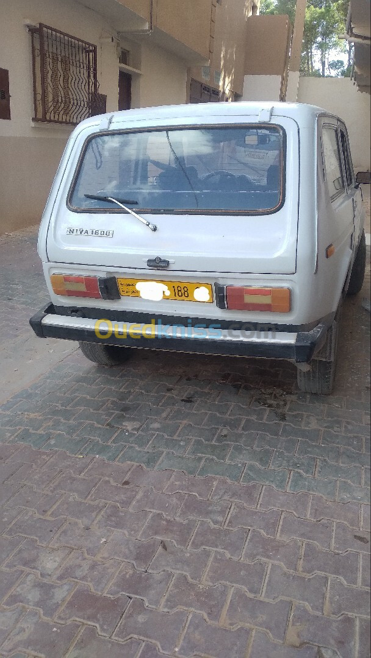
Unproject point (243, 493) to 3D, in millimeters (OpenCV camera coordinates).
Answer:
(310, 874, 2779)

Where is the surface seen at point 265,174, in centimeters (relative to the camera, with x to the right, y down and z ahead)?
(46, -88, 299)

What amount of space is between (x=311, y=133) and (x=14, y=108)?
695 centimetres

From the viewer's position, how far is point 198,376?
13.4 ft

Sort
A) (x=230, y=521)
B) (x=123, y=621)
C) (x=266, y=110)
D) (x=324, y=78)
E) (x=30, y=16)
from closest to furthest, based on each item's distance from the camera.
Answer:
1. (x=123, y=621)
2. (x=230, y=521)
3. (x=266, y=110)
4. (x=30, y=16)
5. (x=324, y=78)

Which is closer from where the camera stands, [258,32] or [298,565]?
[298,565]

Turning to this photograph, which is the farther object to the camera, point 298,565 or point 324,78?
point 324,78

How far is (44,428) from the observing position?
3.43m

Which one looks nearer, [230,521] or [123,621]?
[123,621]

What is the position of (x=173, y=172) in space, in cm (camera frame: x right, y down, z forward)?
(-7, -96, 321)

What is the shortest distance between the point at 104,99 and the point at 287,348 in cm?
949

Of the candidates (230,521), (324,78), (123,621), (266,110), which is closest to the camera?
(123,621)

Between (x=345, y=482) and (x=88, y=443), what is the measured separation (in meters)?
1.54

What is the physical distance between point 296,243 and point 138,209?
99cm

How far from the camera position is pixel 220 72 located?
17.7m

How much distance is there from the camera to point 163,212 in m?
3.12

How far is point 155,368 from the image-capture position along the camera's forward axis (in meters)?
4.23

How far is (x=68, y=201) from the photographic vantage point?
337cm

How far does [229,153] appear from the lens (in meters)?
3.09

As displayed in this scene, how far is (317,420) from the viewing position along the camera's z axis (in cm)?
341

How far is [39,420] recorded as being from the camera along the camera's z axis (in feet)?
11.6

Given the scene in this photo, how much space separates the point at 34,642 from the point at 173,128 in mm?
2791

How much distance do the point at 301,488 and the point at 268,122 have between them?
206 centimetres
